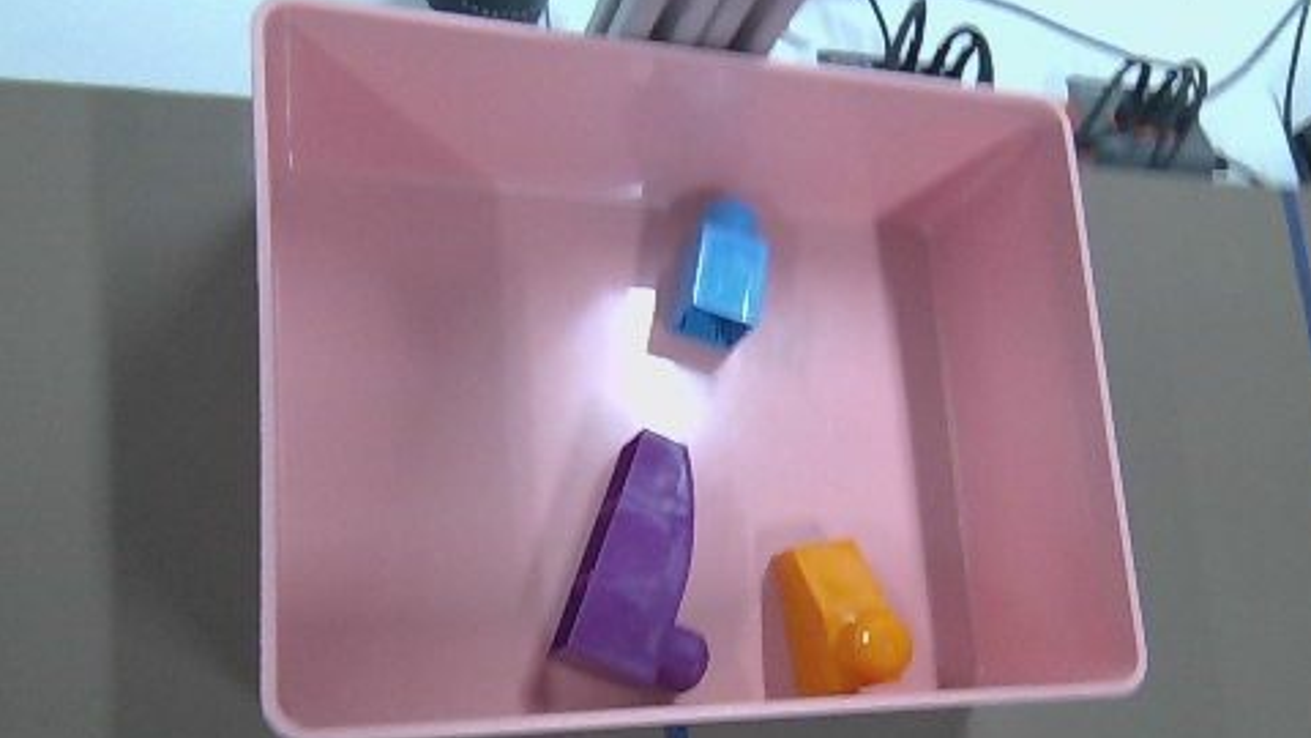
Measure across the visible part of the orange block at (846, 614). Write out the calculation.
Physical span ≈ 4.4 cm
Opposite edges: (788, 626), (890, 606)
Span in the image = √((890 - 788)² + (626 - 606)²) = 104 px
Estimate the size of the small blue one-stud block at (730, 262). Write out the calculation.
Physical span ≈ 6.0 cm
Opposite edges: (705, 340), (749, 208)
Span in the image = √((749 - 705)² + (340 - 208)²) = 139 px
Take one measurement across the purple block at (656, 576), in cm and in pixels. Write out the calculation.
Physical span ≈ 8.7 cm
Opposite edges: (620, 678), (692, 477)
Span in the image = √((692 - 620)² + (678 - 477)²) = 214 px
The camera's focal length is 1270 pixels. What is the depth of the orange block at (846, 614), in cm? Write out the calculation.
Distance = focal length · physical span / span in the image = 1270 · 4.4 / 104 = 53.7 cm
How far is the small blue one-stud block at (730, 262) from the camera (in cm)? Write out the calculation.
Distance = focal length · physical span / span in the image = 1270 · 6.0 / 139 = 54.8 cm
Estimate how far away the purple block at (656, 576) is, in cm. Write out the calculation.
Distance = focal length · physical span / span in the image = 1270 · 8.7 / 214 = 51.6 cm
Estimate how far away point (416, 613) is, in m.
0.49
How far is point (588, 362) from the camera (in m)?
0.54
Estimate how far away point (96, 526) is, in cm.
46.1
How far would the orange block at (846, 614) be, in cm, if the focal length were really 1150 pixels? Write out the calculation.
Distance = focal length · physical span / span in the image = 1150 · 4.4 / 104 = 48.7 cm
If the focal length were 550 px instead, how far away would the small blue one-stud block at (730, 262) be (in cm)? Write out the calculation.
Distance = focal length · physical span / span in the image = 550 · 6.0 / 139 = 23.7 cm
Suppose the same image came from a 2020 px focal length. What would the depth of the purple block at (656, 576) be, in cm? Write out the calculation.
Distance = focal length · physical span / span in the image = 2020 · 8.7 / 214 = 82.1 cm
